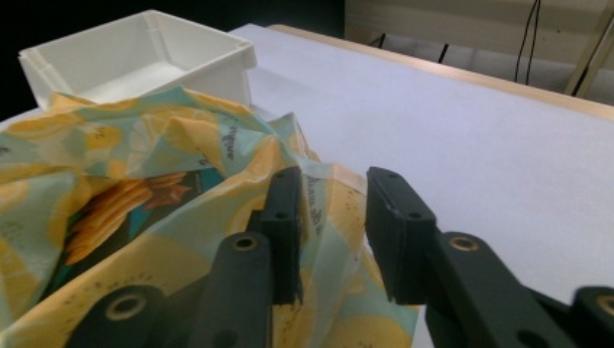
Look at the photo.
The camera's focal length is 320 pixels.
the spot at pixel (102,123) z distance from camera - 18.8 centimetres
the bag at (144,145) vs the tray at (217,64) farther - the tray
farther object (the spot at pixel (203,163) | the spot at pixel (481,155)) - the spot at pixel (481,155)
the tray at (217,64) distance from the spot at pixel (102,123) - 15.4 centimetres
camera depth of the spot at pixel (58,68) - 44.8 centimetres
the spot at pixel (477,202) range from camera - 24.3 centimetres
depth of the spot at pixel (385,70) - 41.3 centimetres
